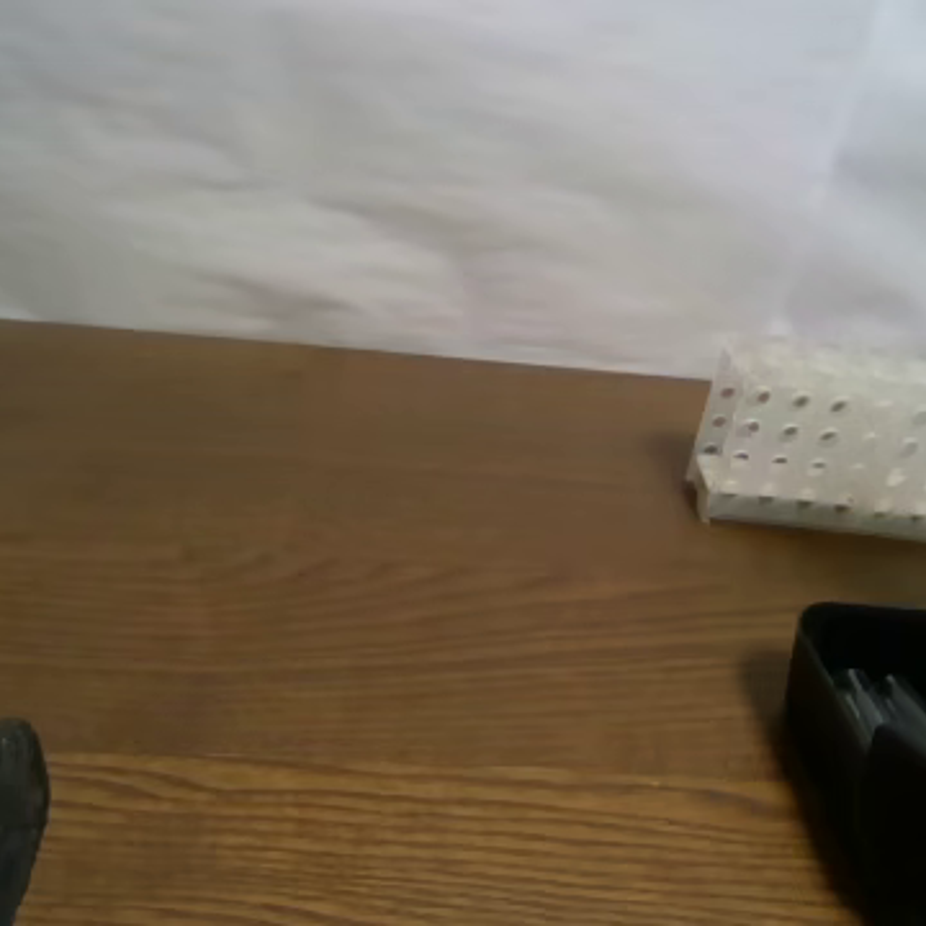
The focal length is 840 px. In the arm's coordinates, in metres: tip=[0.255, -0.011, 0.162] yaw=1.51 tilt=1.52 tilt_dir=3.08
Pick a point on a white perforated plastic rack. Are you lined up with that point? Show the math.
White perforated plastic rack: at (855, 441)
Spot straight below the gripper: below the picture
Gap right in the picture ≈ 0.233 m
Gap up in the picture ≈ 0.355 m
Picture right, in the arm's axes = (cos(yaw), sin(yaw)) = (cos(1.51), sin(1.51)) = (0.061, 0.998)
Picture up, in the arm's axes = (-sin(yaw), cos(yaw)) = (-0.998, 0.061)
Move = gap right × picture right + gap up × picture up = 0.233 × (0.061, 0.998) + 0.355 × (-0.998, 0.061) = (-0.340, 0.254) m
New position = tip + move = (0.255, -0.011) + (-0.340, 0.254) = (-0.085, 0.243) m
Length of the move = √((-0.340)² + 0.254²) = 0.424 m
Lined up (within 0.02 m)? 0.424 ≥ 0.02, so no
